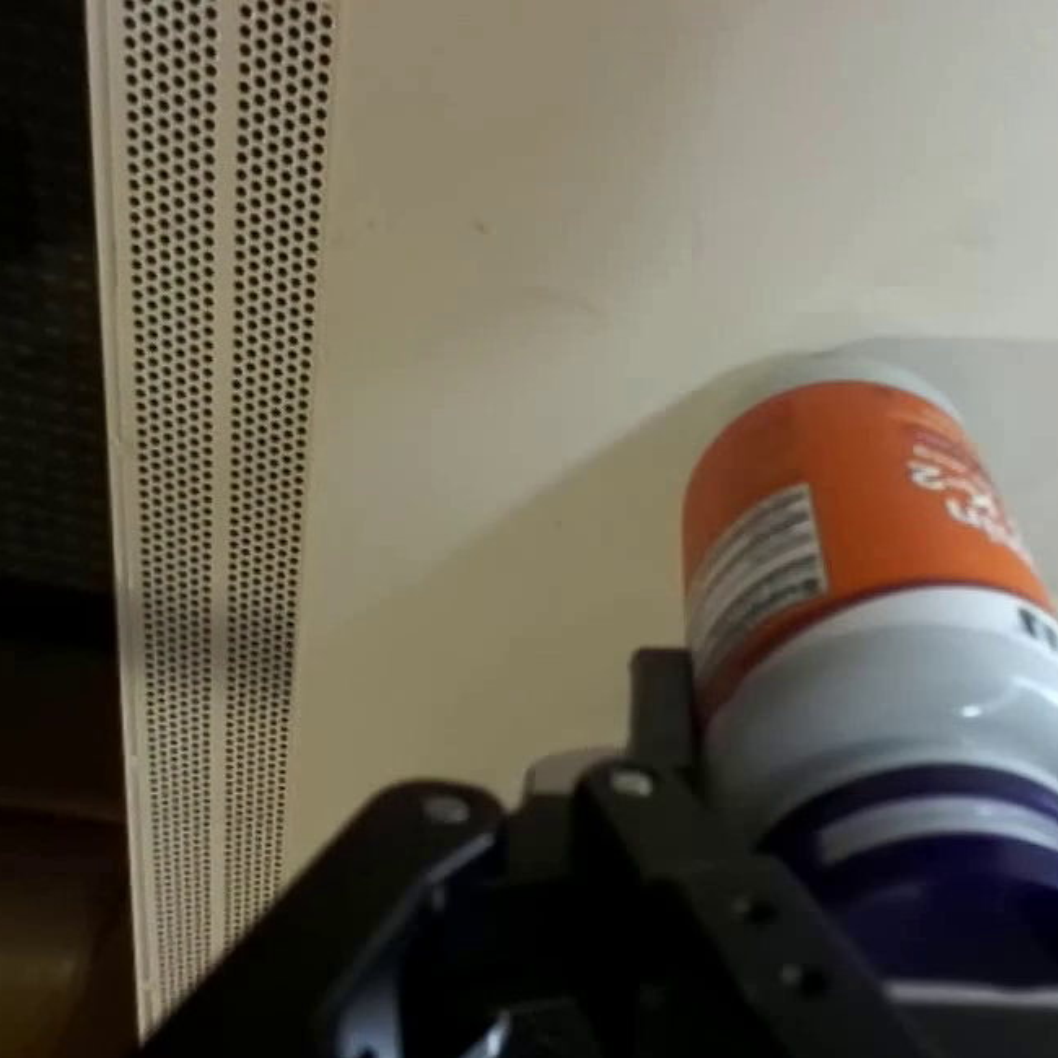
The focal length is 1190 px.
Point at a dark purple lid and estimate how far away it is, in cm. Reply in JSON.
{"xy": [983, 887], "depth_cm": 11.7}
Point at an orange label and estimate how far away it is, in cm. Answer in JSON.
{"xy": [887, 489], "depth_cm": 16.2}
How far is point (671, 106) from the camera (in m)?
0.176
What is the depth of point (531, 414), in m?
0.207
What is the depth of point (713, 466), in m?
0.190
